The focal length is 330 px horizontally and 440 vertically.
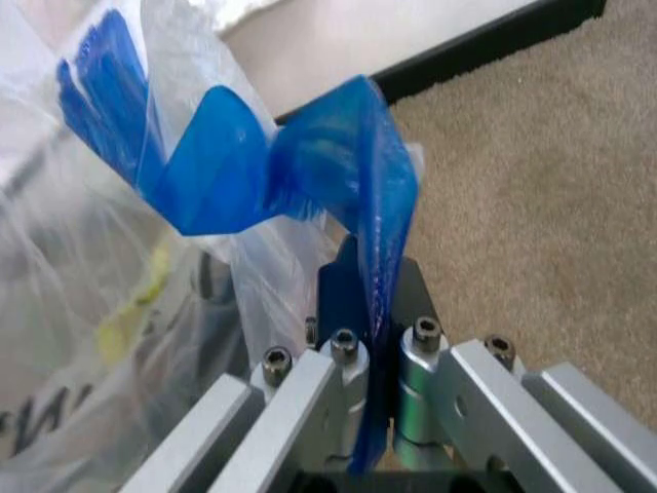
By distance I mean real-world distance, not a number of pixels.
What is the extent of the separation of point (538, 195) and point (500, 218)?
49mm

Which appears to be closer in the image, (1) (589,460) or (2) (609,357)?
(1) (589,460)

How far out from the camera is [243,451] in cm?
6.0

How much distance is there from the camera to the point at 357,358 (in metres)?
0.089

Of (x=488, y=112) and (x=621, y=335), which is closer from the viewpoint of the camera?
(x=621, y=335)

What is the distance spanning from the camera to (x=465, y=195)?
433 millimetres

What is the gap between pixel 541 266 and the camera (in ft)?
1.205

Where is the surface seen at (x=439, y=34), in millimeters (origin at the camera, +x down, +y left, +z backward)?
(-227, -163, -472)

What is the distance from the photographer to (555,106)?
1.454 ft

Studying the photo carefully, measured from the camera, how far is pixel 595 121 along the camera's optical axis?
0.416m

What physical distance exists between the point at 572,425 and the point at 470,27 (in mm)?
506

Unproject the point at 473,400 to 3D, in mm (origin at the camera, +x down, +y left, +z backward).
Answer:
(25, -32, -72)

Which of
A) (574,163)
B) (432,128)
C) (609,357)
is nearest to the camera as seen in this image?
(609,357)

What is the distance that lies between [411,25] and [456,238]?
0.230 meters

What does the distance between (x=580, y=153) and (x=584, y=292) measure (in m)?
0.143

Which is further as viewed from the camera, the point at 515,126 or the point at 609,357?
the point at 515,126

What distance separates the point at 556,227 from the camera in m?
0.379

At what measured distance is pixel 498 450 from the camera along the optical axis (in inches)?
2.55

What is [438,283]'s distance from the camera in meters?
0.396

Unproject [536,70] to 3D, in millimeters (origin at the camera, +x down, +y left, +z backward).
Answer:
(-191, -304, -476)

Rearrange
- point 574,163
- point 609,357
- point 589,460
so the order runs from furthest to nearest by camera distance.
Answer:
point 574,163 > point 609,357 > point 589,460

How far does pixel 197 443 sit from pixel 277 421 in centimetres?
1.6

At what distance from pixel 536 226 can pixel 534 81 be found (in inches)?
7.22
